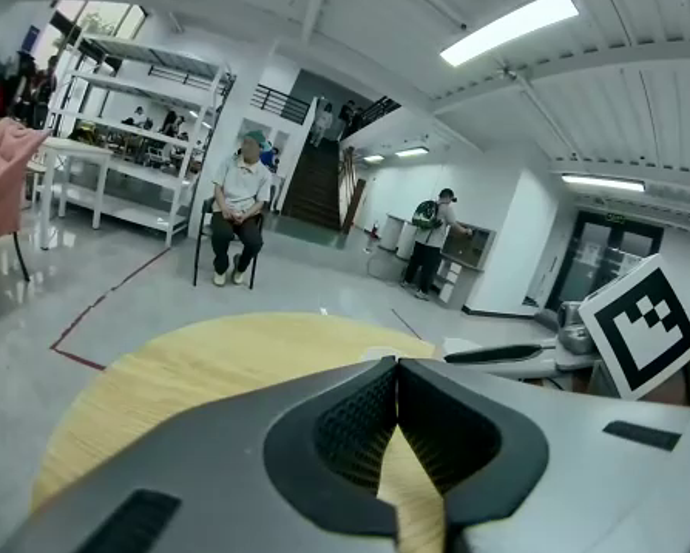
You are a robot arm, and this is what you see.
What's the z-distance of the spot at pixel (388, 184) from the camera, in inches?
Looks like 232.0 in.
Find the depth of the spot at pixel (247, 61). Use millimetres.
It's 2170 mm away.
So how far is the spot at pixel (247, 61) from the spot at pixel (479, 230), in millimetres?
Straight line: 4053 mm.
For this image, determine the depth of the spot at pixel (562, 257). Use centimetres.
It's roughly 372.4 cm from the lens.
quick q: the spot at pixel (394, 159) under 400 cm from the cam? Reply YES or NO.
NO.
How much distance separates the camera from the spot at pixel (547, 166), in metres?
2.752 m.
